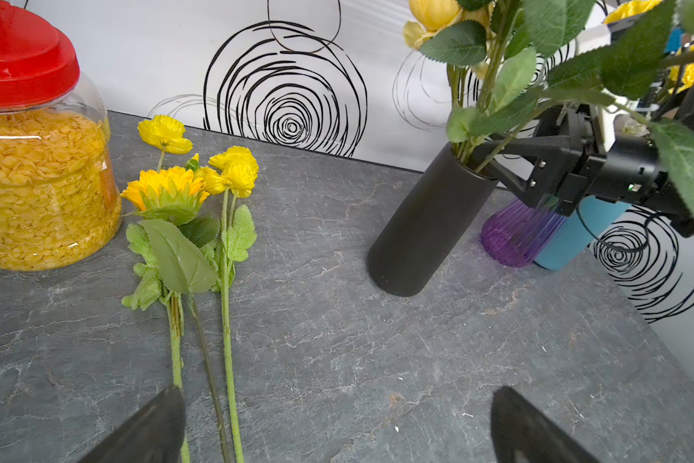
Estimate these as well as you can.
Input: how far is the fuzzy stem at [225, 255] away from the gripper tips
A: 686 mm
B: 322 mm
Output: B
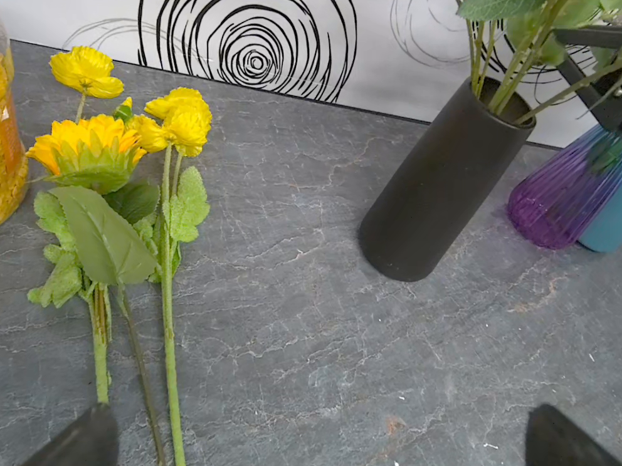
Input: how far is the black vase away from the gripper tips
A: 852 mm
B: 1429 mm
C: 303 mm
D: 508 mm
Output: C
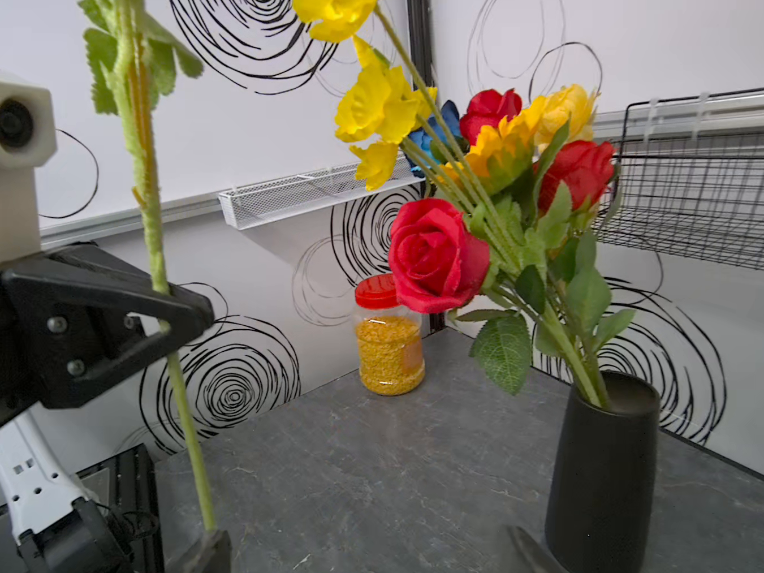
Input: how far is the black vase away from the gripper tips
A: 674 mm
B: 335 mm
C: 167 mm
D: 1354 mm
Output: B
